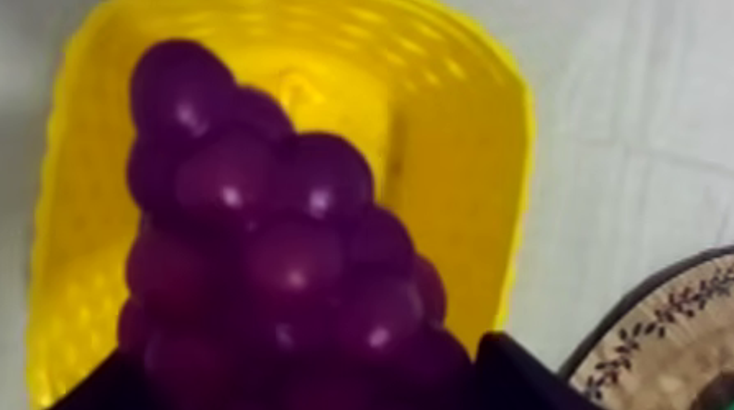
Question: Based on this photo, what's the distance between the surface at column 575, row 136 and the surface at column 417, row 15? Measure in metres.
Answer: The distance is about 0.155 metres.

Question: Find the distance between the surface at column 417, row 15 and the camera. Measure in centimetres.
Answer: About 25.7 centimetres.

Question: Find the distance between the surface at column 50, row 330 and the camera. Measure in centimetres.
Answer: It's 23.7 centimetres away.

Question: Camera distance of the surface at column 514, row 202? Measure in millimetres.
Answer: It's 253 millimetres away.

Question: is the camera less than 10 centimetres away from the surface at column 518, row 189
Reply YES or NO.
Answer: NO

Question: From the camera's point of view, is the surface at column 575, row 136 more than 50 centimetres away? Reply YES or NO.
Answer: NO

